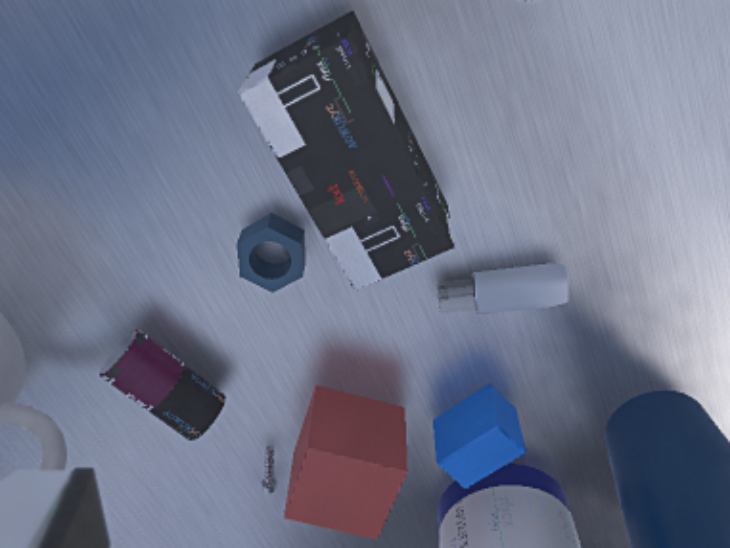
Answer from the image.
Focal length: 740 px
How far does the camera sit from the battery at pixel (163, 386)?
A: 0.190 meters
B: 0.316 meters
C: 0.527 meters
B
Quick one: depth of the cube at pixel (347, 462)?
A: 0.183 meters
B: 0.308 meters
B
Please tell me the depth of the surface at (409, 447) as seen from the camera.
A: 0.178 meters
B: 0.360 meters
B
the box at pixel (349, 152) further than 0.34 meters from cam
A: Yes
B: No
B
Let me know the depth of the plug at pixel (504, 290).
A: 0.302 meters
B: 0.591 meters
A
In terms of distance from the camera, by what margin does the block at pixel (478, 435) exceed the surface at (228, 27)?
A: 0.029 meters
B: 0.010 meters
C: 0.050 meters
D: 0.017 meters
C
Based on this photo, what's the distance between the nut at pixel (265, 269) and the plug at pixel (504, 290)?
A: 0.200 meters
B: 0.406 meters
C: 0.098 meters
C
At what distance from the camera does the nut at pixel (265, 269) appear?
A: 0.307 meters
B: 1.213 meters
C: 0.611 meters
A
